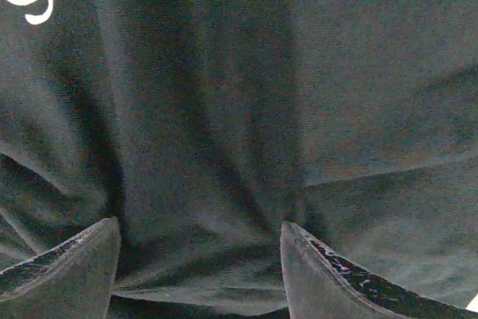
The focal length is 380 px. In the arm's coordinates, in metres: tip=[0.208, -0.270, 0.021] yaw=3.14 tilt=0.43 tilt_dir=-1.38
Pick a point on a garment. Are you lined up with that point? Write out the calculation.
Garment: pixel (206, 105)
Where the gripper would land: (200, 224)
Gap right in the image ≈ 0.002 m
Gap up in the image ≈ 0.048 m
Image right, in the arm's axes = (cos(yaw), sin(yaw)) = (cos(3.14), sin(3.14)) = (-1.000, 0.002)
Image up, in the arm's axes = (-sin(yaw), cos(yaw)) = (-0.002, -1.000)
Move = gap right × image right + gap up × image up = 0.002 × (-1.000, 0.002) + 0.048 × (-0.002, -1.000) = (-0.002, -0.048) m
Target = tip + move = (0.208, -0.270) + (-0.002, -0.048) = (0.206, -0.318) m
Distance to move = √((-0.002)² + (-0.048)²) = 0.048 m
Lined up (within 0.02 m)? 0.048 ≥ 0.02, so no
